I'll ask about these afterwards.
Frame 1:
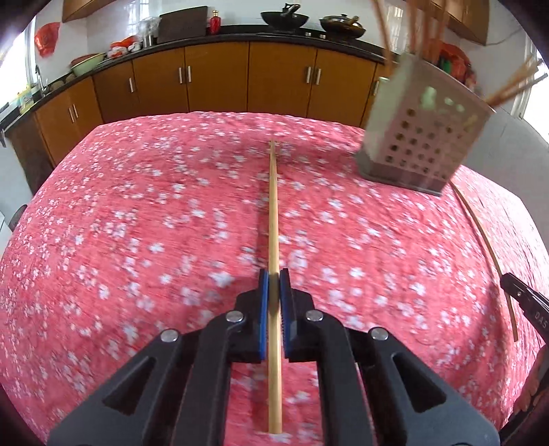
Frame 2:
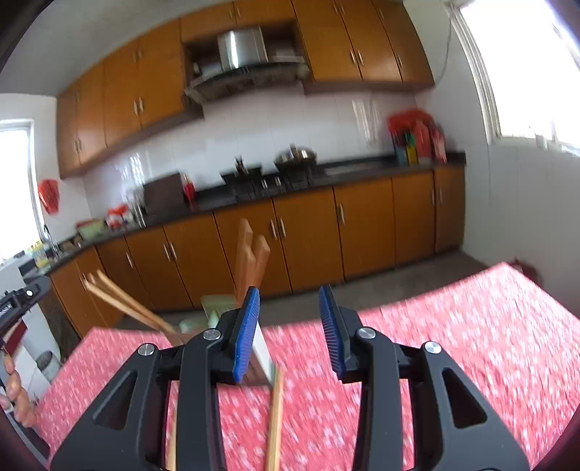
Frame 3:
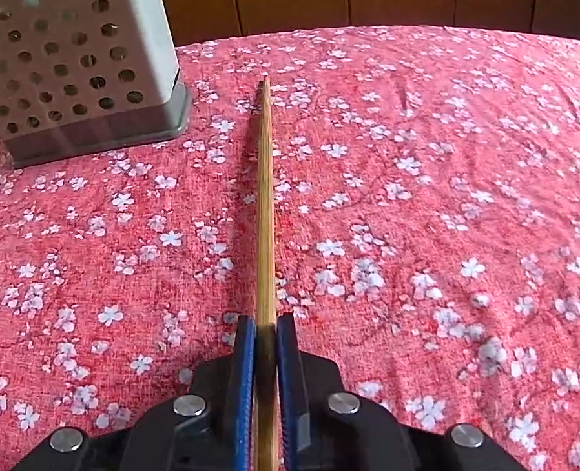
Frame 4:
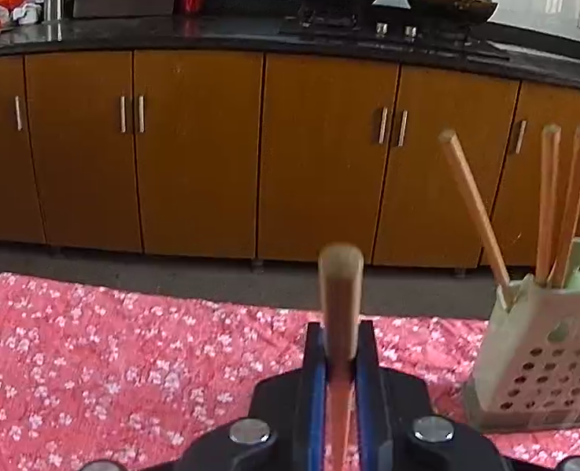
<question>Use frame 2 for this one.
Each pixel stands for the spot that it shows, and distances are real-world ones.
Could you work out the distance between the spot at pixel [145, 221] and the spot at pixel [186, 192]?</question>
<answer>That's roughly 44.1 centimeters.</answer>
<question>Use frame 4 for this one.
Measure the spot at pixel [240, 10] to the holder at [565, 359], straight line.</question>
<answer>~176.9 centimeters</answer>
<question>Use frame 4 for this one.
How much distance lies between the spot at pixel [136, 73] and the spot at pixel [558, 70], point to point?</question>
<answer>Best guess: 133.3 centimeters.</answer>
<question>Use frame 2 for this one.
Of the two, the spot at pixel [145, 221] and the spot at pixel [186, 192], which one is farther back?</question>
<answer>The spot at pixel [186, 192] lies farther out.</answer>
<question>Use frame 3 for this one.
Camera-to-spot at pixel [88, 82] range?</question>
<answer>I'd estimate 18.9 centimeters.</answer>
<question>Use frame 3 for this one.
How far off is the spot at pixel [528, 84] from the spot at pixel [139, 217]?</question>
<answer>28.0 centimeters</answer>
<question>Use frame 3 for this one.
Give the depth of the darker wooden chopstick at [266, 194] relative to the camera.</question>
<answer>17.2 centimeters, roughly.</answer>
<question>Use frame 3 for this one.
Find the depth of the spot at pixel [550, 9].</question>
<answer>121.1 centimeters from the camera.</answer>
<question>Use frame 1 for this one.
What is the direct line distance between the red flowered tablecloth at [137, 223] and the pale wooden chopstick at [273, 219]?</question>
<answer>They're about 11.4 centimeters apart.</answer>
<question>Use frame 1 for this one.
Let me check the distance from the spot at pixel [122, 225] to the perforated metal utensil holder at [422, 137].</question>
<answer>Just about 29.6 centimeters.</answer>
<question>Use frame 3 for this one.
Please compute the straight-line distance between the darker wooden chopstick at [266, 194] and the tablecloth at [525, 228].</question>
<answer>About 12.0 centimeters, straight-line.</answer>
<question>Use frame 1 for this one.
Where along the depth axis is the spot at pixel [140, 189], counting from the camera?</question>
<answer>The camera is 17.7 centimeters from the spot at pixel [140, 189].</answer>
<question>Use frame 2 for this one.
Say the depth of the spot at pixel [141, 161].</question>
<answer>Its depth is about 173.2 centimeters.</answer>
